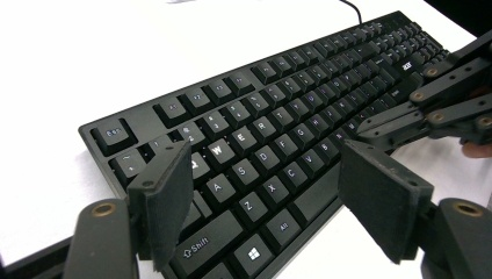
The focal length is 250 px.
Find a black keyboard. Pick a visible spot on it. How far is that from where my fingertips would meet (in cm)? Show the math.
Where the fingertips would meet: pixel (267, 156), depth: about 11.4 cm
Black keyboard: pixel (267, 119), depth: about 18.6 cm
Forward = object depth - fingertip depth = 18.6 - 11.4 = 7.2 cm
Right of the fingertips: about 0.6 cm
Down from the fingertips: about -2.3 cm
Total distance = sqrt(forward^2 + right^2 + down^2) = sqrt(7.2^2 + 0.6^2 + (-2.3)^2) = 7.6 cm
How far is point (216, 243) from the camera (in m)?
0.129
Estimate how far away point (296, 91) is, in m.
0.202
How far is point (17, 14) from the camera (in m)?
0.190
